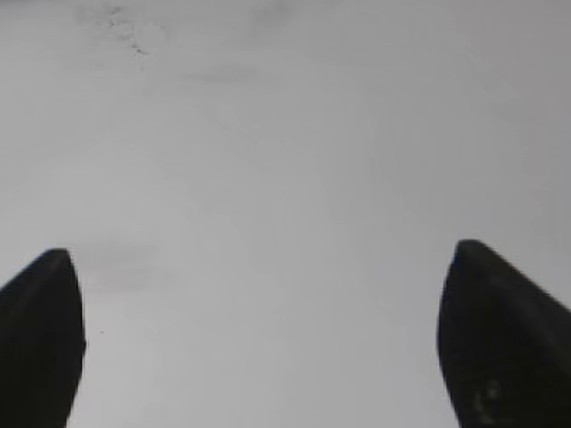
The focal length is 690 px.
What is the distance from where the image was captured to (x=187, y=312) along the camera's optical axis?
0.35 metres

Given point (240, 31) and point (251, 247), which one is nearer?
point (251, 247)

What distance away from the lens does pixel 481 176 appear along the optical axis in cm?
42.6

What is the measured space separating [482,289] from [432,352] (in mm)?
263

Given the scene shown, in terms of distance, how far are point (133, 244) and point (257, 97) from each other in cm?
13.0

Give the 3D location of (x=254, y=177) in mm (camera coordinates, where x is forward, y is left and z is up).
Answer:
(403, 18, 21)

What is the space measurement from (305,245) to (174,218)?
73mm

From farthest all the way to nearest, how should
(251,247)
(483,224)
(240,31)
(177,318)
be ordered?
(240,31) > (483,224) > (251,247) > (177,318)

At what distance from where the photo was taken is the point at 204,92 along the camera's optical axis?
0.44 meters

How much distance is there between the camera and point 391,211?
0.40 metres

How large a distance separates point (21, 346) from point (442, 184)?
35.1 cm

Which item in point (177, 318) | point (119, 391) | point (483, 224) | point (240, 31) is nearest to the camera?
point (119, 391)

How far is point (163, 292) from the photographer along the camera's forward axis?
0.36 meters

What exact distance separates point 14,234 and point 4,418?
29.3cm

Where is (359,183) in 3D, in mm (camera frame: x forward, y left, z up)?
(411, -44, 18)

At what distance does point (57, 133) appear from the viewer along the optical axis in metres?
0.40

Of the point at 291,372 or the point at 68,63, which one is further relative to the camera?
the point at 68,63

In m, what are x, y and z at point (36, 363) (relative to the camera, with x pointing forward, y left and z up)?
(0.099, 0.035, -0.021)

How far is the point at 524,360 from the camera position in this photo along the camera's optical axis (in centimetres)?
9.2

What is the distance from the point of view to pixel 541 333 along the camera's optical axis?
91mm

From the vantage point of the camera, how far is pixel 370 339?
356mm

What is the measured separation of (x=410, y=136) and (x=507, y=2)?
0.561 feet

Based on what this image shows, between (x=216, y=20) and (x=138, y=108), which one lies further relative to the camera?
(x=216, y=20)
